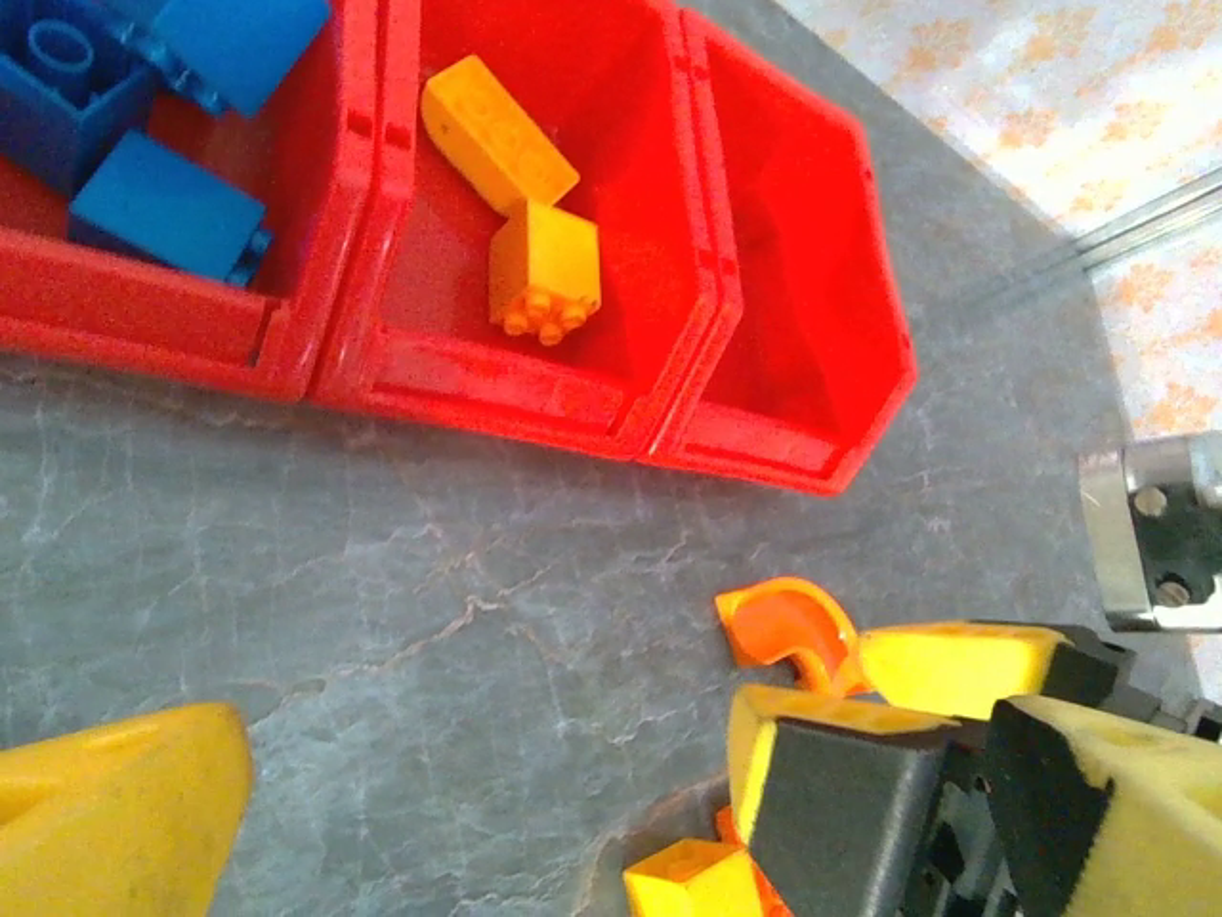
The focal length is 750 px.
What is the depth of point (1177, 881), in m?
0.063
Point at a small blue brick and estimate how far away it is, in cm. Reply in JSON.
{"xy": [149, 205], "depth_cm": 19.8}
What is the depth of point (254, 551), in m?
0.221
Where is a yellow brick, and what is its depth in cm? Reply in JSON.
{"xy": [478, 125], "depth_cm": 28.9}
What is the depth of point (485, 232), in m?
0.305
